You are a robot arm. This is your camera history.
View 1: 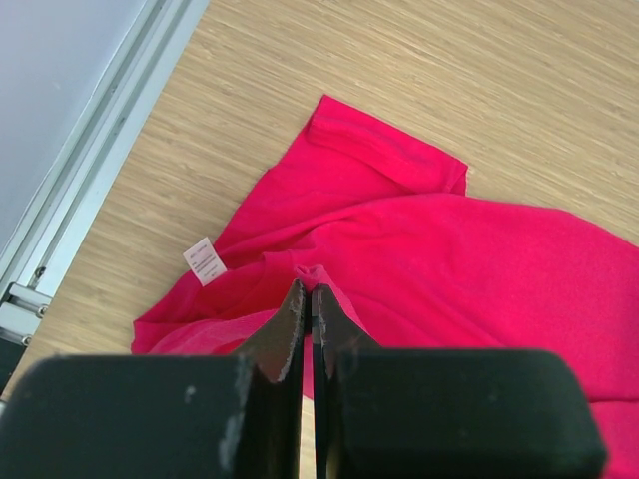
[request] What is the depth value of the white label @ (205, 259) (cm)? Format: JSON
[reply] {"answer_cm": 35.1}
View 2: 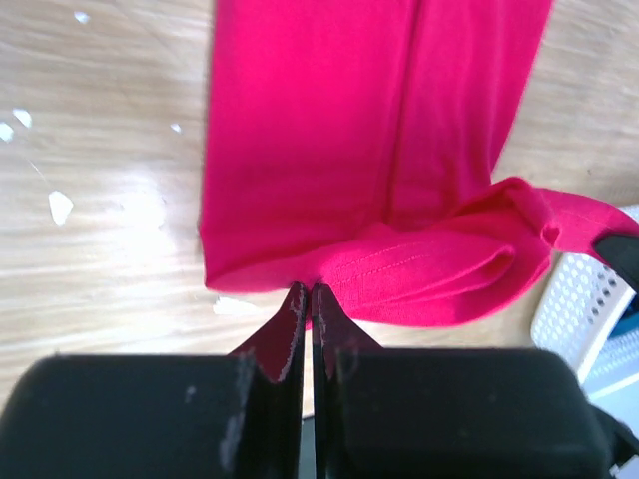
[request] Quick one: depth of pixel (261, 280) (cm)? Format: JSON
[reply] {"answer_cm": 22.4}
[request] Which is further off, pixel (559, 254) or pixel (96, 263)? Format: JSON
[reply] {"answer": "pixel (559, 254)"}
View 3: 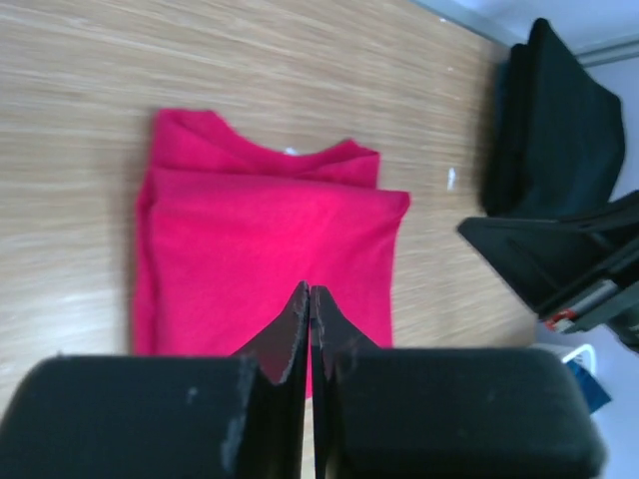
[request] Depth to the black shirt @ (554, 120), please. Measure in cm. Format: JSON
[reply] {"answer_cm": 49.6}
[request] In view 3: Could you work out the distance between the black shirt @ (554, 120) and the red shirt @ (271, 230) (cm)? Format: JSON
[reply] {"answer_cm": 40.9}
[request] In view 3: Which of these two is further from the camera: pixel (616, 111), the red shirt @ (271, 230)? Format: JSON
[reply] {"answer": "pixel (616, 111)"}
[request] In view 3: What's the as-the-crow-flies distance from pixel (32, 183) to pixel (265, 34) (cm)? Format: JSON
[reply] {"answer_cm": 20.7}
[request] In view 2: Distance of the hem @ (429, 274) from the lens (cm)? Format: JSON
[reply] {"answer_cm": 18.3}
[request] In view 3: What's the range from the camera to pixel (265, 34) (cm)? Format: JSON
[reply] {"answer_cm": 32.3}
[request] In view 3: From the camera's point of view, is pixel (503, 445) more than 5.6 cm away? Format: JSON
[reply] {"answer": false}
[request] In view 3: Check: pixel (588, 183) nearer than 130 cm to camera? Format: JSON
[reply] {"answer": true}
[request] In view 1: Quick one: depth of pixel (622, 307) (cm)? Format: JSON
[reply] {"answer_cm": 43.9}
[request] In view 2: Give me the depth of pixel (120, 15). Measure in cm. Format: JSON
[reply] {"answer_cm": 17.3}
